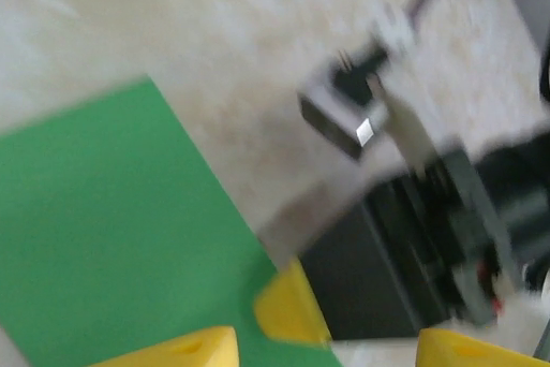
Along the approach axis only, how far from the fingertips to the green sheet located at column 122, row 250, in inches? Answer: 3.3 in
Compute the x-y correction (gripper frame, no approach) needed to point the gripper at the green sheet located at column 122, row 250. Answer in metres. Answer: left by 0.090 m; down by 0.031 m
